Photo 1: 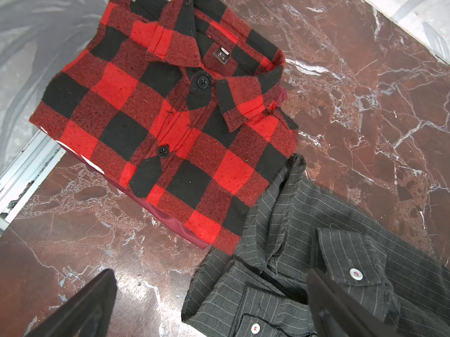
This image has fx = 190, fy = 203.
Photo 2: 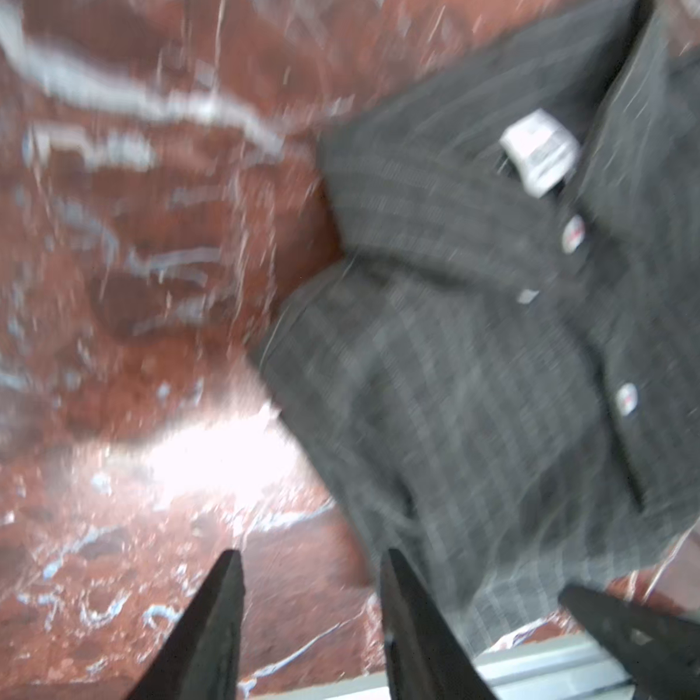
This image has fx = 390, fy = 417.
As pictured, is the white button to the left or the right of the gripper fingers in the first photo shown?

Right

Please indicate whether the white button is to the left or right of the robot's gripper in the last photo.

Right

